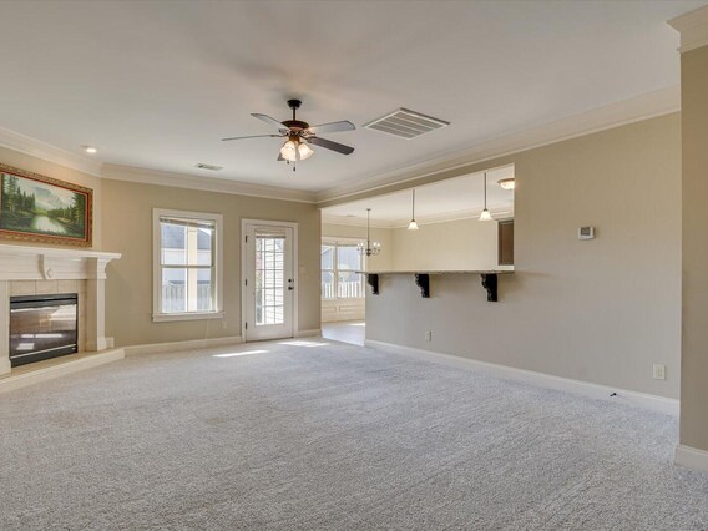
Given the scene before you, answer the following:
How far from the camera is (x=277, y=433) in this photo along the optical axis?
3.05 metres

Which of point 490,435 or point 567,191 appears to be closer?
point 490,435

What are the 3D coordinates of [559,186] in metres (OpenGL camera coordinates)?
(2.02, 0.78, -4.24)

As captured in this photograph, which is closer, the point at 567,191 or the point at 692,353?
the point at 692,353

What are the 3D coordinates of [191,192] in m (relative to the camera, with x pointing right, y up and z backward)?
(-2.51, 1.12, -6.53)

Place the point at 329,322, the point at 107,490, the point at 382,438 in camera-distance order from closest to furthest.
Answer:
the point at 107,490 < the point at 382,438 < the point at 329,322

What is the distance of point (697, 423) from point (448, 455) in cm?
145

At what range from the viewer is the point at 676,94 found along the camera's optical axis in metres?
3.45

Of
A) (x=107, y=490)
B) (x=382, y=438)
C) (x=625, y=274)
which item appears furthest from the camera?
(x=625, y=274)

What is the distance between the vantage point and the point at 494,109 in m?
3.89

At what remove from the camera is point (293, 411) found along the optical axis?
351 cm

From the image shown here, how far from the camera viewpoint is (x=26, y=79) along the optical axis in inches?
128

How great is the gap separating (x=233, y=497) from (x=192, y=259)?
492 centimetres

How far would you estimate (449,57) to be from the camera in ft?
9.70

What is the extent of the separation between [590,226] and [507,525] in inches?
116

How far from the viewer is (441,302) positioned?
18.2ft

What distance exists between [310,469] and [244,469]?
0.39m

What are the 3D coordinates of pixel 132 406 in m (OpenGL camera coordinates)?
(-1.92, -1.22, -3.65)

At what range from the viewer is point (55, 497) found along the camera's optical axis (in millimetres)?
2170

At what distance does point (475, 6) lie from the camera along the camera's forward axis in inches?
94.1

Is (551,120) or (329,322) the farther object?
(329,322)

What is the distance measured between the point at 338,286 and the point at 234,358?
5.19 meters

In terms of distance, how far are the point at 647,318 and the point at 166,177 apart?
612 cm
